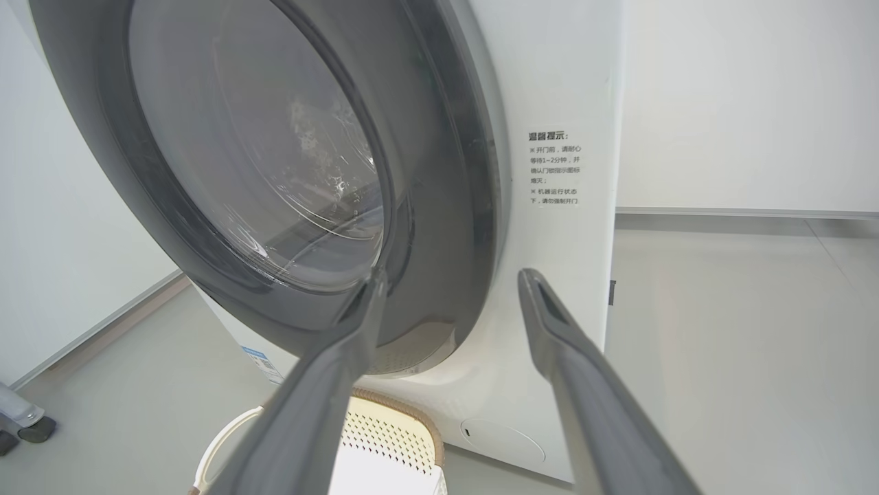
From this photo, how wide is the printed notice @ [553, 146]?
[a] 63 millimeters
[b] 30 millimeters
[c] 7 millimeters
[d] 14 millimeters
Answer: b
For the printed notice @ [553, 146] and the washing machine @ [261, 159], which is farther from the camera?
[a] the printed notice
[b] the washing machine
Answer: b
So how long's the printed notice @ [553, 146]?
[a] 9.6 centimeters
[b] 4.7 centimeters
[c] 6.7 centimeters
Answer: b
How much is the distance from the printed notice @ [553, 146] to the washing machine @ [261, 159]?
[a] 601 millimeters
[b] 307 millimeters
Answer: b
